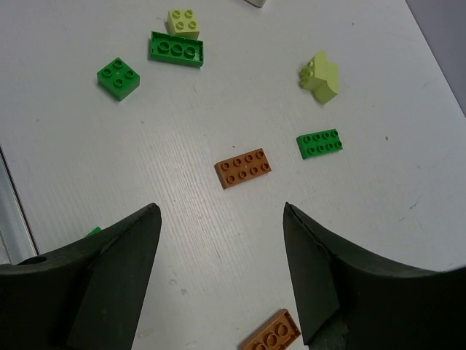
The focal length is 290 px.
Could you check if the dark green brick located at <117, 78> is to the left or right of the orange lego located at <235, 170> in this image? left
Is the orange lego located at <235, 170> less than 13 millimetres wide from edge to edge? (Y/N) N
Down or up in the picture: which way must the dark green brick located at <117, 78> go to end up at the orange lego located at <235, 170>? down
